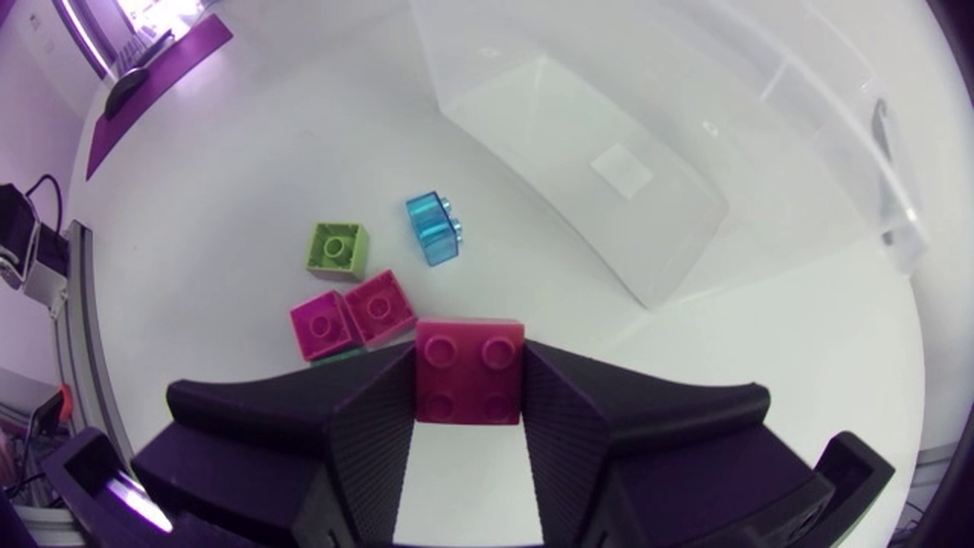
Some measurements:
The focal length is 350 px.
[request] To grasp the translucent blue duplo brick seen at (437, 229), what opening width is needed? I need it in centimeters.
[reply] 2 centimeters
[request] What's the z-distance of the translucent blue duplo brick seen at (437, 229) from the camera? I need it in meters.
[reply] 0.19 meters
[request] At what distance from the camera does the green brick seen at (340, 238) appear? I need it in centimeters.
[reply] 21 centimeters
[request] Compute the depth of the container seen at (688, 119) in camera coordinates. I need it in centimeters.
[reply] 27 centimeters
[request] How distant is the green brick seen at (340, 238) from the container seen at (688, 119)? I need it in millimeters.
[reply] 320 millimeters
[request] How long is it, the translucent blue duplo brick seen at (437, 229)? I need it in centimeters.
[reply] 4 centimeters
